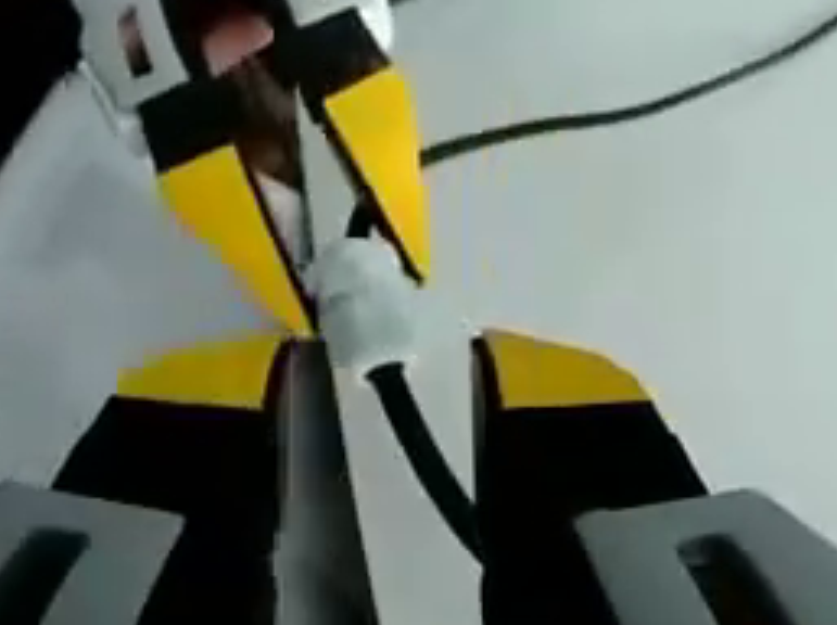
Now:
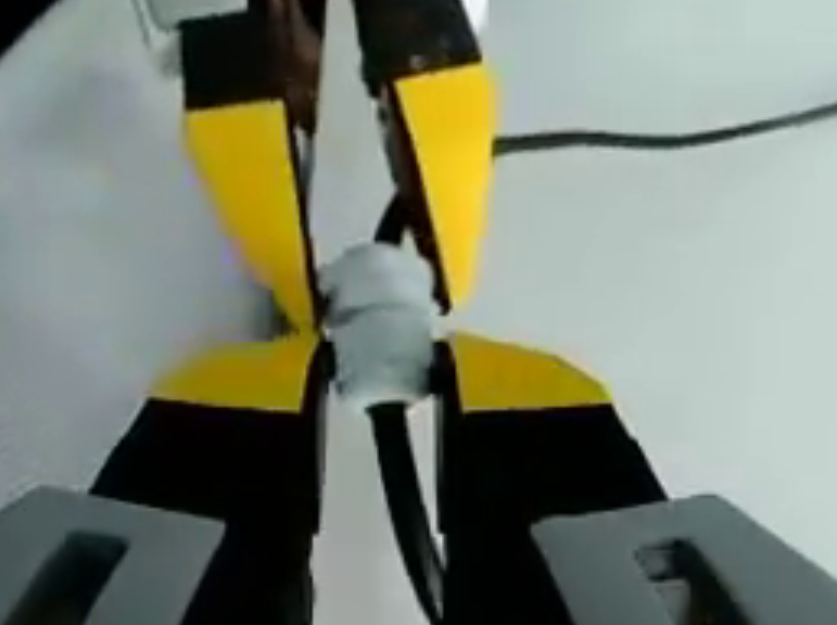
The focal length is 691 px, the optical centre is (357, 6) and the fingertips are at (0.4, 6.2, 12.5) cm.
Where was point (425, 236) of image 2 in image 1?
[382, 222]
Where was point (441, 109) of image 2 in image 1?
[365, 113]
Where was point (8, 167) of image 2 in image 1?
[26, 275]
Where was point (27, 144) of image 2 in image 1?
[37, 250]
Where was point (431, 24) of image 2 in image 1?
[342, 47]
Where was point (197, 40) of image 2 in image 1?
[154, 117]
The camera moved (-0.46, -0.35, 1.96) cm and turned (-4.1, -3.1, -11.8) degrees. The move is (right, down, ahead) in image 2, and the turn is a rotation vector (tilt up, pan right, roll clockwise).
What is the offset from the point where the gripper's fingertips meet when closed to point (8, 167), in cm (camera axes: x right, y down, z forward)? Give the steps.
In image 1: (26, 275)
Lens distortion: too large to triangulate
Estimated depth ~ 27.9 cm
Right of the camera ~ -15.9 cm
Down from the camera ~ 7.3 cm
From the fingertips = (right, down, depth) - fingertips = (-15.9, 7.3, 27.9) - (0.4, 6.2, 12.5) = (-16.3, 1.1, 15.4) cm
Would the fingertips close on that exact spot? no
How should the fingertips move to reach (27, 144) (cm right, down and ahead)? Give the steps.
In image 1: (37, 250)
Lens distortion: too large to triangulate
Estimated depth ~ 29.2 cm
Right of the camera ~ -15.4 cm
Down from the camera ~ 6.4 cm
From the fingertips = (right, down, depth) - fingertips = (-15.4, 6.4, 29.2) - (0.4, 6.2, 12.5) = (-15.8, 0.2, 16.7) cm
Would the fingertips close on that exact spot? no
